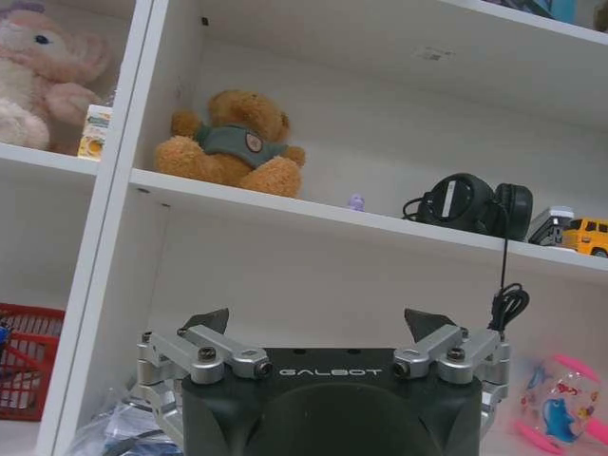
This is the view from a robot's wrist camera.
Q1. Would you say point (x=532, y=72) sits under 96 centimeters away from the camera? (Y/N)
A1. Y

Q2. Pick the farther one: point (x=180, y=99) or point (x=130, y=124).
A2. point (x=180, y=99)

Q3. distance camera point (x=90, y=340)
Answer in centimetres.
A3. approx. 43.2 centimeters

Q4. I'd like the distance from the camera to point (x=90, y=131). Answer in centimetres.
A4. approx. 48.1 centimeters

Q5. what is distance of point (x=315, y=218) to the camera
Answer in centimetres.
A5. approx. 49.4 centimeters

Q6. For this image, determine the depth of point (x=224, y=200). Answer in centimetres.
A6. approx. 47.1 centimeters

